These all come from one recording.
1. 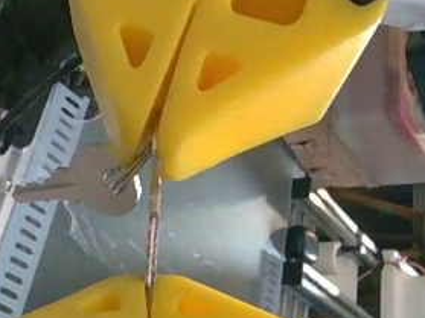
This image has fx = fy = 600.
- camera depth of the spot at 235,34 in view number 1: 8.3 centimetres
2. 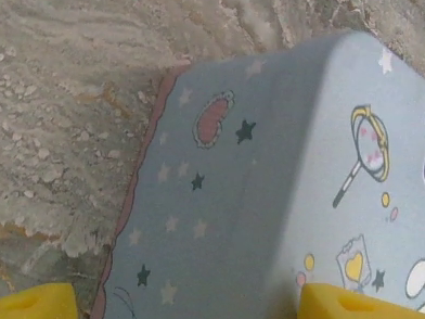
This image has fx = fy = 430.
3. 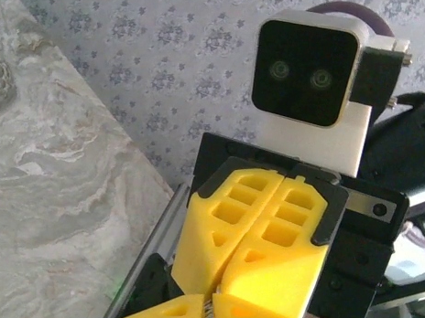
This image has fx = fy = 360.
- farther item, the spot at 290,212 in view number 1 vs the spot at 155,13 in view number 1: The spot at 290,212 in view number 1
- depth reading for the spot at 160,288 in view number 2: 12.6 centimetres
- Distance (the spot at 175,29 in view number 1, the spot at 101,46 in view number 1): 1.1 centimetres
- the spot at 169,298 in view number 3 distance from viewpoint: 44.3 centimetres
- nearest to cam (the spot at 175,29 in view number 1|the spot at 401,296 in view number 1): The spot at 175,29 in view number 1
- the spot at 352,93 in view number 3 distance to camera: 15.4 centimetres
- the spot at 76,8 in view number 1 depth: 8.8 centimetres
